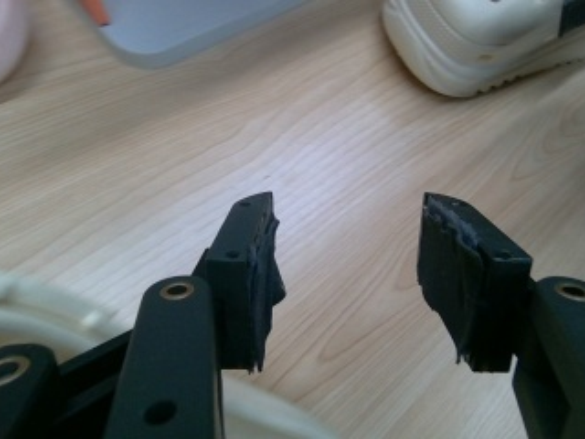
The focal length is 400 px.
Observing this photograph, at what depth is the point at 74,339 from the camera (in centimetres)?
8.9

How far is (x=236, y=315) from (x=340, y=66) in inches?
9.38

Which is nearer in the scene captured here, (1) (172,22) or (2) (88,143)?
(2) (88,143)

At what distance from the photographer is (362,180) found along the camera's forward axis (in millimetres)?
242

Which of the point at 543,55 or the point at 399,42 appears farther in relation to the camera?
the point at 543,55

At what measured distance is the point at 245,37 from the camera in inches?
10.52

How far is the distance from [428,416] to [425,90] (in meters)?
0.21

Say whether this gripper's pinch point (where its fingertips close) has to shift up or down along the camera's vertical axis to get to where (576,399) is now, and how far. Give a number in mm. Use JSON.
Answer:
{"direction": "down", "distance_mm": 23}

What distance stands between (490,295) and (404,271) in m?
0.15

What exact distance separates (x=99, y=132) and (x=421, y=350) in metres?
0.21

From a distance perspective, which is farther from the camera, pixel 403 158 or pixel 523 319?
pixel 403 158

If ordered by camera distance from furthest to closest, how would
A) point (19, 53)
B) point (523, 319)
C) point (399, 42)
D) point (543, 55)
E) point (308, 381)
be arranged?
point (543, 55) > point (399, 42) > point (19, 53) > point (308, 381) > point (523, 319)

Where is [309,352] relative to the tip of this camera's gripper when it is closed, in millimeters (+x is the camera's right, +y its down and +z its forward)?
(-6, 63, 84)

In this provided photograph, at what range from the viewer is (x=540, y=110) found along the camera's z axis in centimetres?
30.5

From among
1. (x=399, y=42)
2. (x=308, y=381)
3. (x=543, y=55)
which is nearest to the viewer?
(x=308, y=381)

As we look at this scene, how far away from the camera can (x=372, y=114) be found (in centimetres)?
26.5

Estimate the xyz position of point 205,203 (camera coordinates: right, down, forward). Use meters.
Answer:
(-0.046, -0.008, 0.214)

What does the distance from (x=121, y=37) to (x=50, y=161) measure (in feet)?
0.27

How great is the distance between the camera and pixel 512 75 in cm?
29.6

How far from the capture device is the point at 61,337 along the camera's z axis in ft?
0.29

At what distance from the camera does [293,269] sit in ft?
0.69

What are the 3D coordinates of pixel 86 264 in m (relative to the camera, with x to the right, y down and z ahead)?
(-0.096, 0.021, 0.190)

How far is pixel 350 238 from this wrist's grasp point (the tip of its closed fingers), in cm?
11.6

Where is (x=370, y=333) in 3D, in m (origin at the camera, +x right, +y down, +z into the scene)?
(0.041, 0.060, 0.205)

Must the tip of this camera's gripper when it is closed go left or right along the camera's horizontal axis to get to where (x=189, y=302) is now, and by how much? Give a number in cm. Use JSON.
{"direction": "left", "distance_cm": 3.3}

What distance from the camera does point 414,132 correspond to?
10.51 inches

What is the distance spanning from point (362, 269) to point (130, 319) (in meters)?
0.12
